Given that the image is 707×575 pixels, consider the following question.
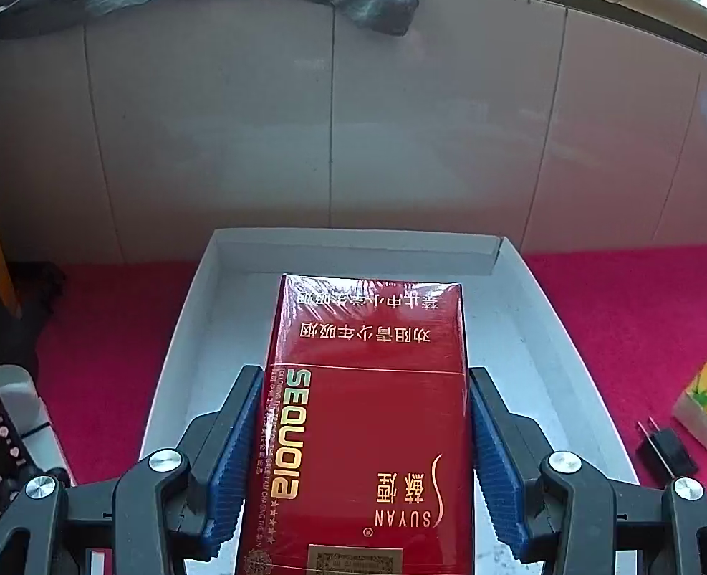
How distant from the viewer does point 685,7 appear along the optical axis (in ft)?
1.022

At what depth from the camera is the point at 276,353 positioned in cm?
11.0

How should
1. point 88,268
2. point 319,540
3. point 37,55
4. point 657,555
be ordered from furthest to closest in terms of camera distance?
1. point 88,268
2. point 37,55
3. point 319,540
4. point 657,555

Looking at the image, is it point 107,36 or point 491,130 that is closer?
point 107,36

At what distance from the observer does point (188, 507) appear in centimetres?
7.1

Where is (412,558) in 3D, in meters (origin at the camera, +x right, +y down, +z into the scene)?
(0.012, 0.057, 0.080)

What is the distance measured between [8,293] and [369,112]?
12.97 inches

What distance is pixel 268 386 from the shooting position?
0.104m

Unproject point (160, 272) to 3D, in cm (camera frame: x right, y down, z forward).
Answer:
(-17.3, -1.2, 36.9)

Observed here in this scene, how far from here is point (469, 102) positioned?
0.336 meters

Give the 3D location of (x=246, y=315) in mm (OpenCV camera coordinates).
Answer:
(-83, 22, 332)

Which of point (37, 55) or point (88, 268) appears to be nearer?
point (37, 55)

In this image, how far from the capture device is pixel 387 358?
0.355 feet

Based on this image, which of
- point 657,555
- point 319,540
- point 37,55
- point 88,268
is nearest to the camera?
point 657,555

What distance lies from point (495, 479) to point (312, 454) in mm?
40

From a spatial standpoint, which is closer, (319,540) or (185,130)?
(319,540)

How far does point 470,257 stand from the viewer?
0.382 metres

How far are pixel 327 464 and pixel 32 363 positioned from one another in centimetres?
24.5

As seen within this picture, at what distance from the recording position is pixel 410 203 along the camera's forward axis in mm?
386

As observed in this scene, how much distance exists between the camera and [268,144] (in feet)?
1.104

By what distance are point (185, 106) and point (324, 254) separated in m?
0.168

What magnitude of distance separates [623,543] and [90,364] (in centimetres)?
32.7

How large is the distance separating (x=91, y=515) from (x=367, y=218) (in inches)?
13.68
